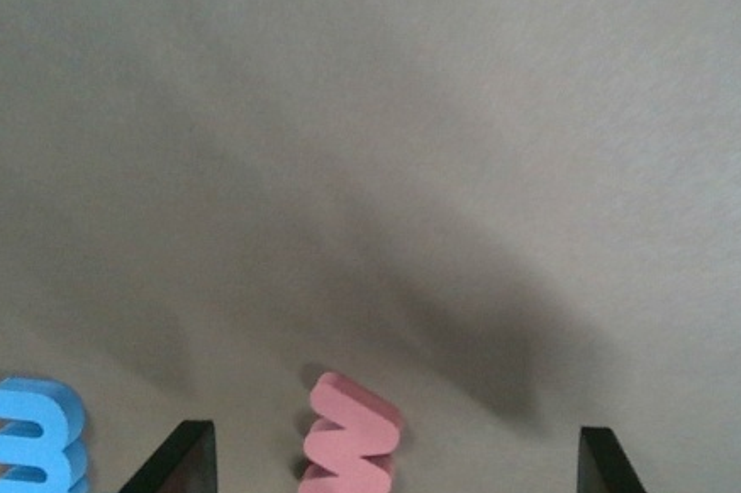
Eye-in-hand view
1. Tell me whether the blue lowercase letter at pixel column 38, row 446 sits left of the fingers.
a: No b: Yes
b: Yes
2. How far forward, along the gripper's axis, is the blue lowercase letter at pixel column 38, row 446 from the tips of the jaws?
0.012 metres
